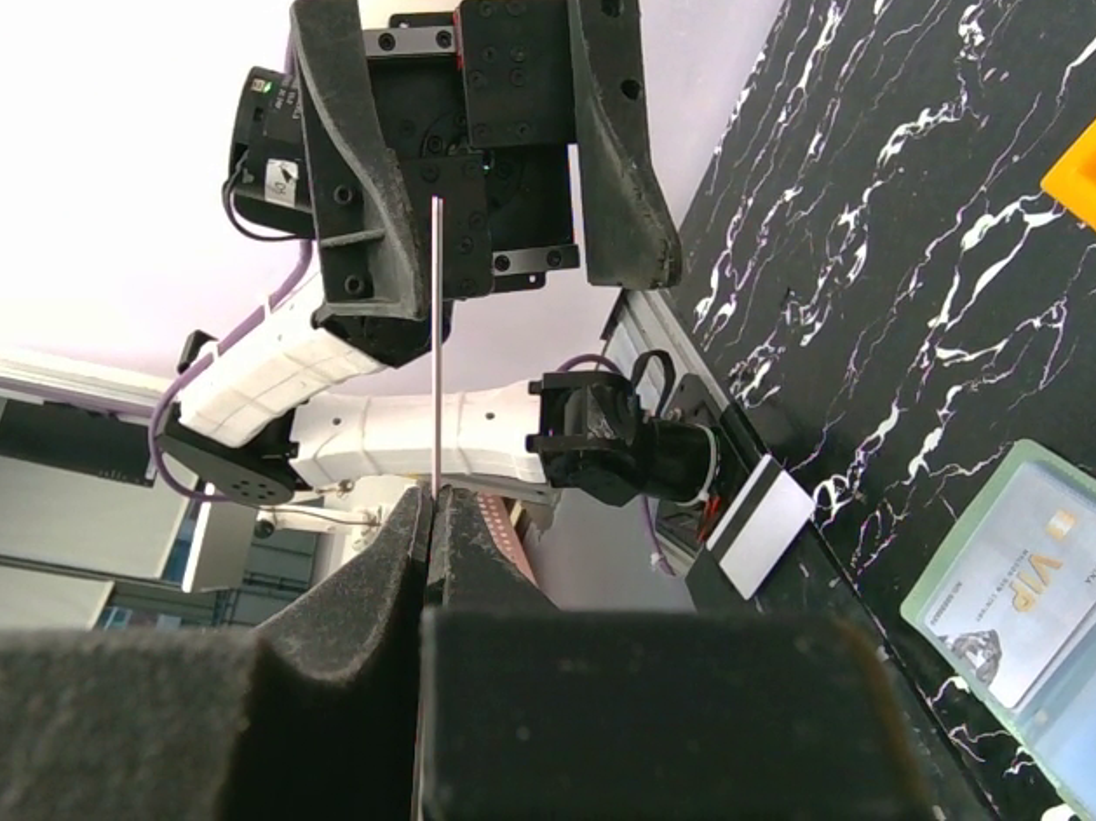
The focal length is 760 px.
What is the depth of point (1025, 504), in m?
0.318
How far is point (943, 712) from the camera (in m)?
0.348
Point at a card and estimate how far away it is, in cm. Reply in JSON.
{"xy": [1046, 555], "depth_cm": 30.6}
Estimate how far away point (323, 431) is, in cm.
57.0
